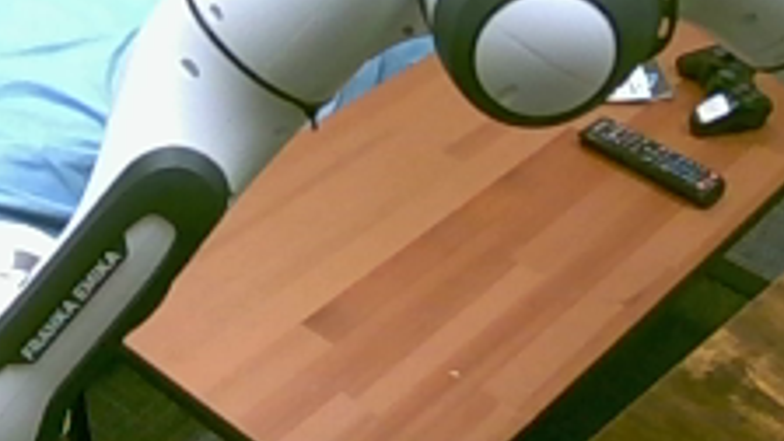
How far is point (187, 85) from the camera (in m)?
0.75
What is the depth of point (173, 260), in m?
0.76
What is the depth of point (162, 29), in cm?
76.4
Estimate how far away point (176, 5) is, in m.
0.76
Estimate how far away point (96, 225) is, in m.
0.74
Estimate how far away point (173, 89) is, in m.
0.75
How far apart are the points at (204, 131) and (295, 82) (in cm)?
5.8
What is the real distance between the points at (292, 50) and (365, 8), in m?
0.04
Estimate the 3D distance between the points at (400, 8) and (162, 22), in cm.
13.2
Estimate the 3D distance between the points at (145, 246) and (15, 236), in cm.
15.3
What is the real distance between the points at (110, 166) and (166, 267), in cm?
6.3
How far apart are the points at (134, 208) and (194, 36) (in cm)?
9.8
